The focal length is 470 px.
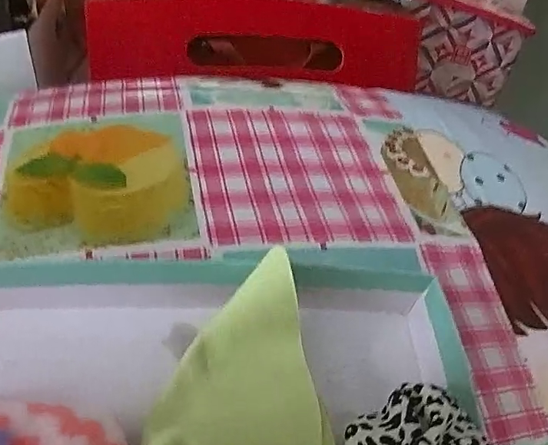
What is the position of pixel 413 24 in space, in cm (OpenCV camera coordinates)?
(15.5, -22.2, 46.7)

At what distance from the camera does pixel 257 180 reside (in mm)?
286

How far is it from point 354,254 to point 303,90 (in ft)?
0.55

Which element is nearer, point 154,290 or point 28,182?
point 154,290

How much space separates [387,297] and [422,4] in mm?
422

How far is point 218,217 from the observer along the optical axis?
0.26 metres

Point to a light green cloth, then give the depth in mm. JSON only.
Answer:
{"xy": [243, 408], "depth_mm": 166}

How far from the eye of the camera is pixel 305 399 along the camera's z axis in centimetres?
16.9

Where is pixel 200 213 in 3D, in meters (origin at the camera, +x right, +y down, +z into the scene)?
(-0.040, -0.005, 0.260)

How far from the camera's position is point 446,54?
0.56 m

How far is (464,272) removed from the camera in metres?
0.27

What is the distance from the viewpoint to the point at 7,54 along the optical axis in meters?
0.34

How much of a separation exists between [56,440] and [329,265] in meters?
0.14

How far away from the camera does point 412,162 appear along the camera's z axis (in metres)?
0.33

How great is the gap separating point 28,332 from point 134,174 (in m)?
0.12

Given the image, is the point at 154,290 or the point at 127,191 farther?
the point at 127,191

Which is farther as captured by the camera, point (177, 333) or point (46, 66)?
point (46, 66)

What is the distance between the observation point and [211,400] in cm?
16.8
